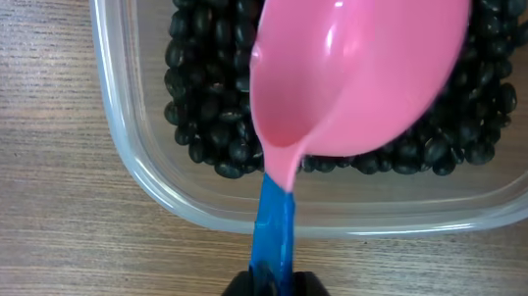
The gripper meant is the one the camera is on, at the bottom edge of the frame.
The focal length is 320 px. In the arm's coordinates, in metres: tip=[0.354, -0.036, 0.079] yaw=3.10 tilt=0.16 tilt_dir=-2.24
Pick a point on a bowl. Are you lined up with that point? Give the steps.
Bowl: at (353, 204)
Where the gripper would land: (276, 286)
Gap right in the picture ≈ 0.054 m
Gap up in the picture ≈ -0.013 m, ignoring height (the point only appears above the landing spot because of the viewpoint)
Picture right, in the arm's axes = (cos(yaw), sin(yaw)) = (cos(3.10), sin(3.10)) = (-0.999, 0.042)
Picture up, in the arm's axes = (-sin(yaw), cos(yaw)) = (-0.042, -0.999)
Move = gap right × picture right + gap up × picture up = 0.054 × (-0.999, 0.042) + (-0.013) × (-0.042, -0.999) = (-0.053, 0.015) m
New position = tip + move = (0.354, -0.036) + (-0.053, 0.015) = (0.301, -0.021) m
Distance to move = √((-0.053)² + 0.015²) = 0.055 m
Lined up (within 0.02 m)? 0.055 ≥ 0.02, so no
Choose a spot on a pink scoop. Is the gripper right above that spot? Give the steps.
Pink scoop: at (355, 52)
Where the gripper would land: (276, 286)
Gap right in the picture ≈ 0.024 m
Gap up in the picture ≈ 0.067 m
Picture right, in the arm's axes = (cos(yaw), sin(yaw)) = (cos(3.10), sin(3.10)) = (-0.999, 0.042)
Picture up, in the arm's axes = (-sin(yaw), cos(yaw)) = (-0.042, -0.999)
Move = gap right × picture right + gap up × picture up = 0.024 × (-0.999, 0.042) + 0.067 × (-0.042, -0.999) = (-0.027, -0.066) m
New position = tip + move = (0.354, -0.036) + (-0.027, -0.066) = (0.327, -0.102) m
Distance to move = √((-0.027)² + (-0.066)²) = 0.071 m
Lined up (within 0.02 m)? 0.071 ≥ 0.02, so no
